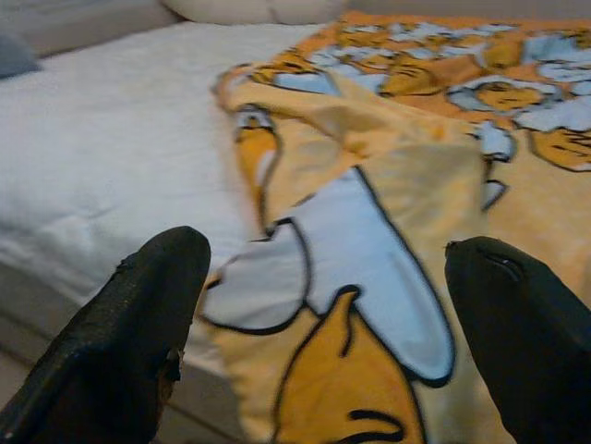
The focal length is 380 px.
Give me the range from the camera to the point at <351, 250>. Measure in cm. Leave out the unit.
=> 29.6
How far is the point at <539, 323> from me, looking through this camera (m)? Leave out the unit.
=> 0.067
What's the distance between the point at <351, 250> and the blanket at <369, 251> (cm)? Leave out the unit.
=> 1.4
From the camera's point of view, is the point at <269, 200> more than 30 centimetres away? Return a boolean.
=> true
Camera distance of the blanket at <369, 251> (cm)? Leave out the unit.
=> 29.4
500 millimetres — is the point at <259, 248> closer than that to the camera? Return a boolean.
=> true
